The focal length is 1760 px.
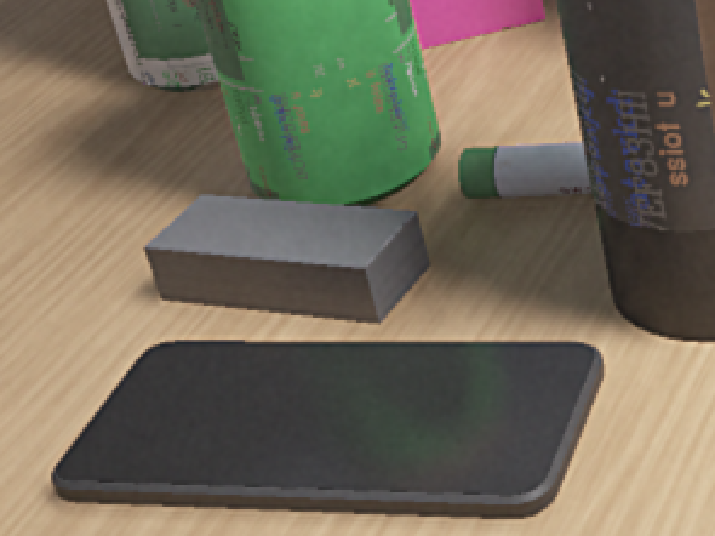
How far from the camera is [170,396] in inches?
22.08

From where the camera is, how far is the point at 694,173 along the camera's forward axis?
1.641 feet

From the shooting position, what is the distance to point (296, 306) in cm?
59.9

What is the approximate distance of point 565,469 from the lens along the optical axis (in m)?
0.489

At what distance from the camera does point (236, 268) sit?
0.603m

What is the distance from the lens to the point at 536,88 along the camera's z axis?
2.340 ft

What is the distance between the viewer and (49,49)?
87.7cm
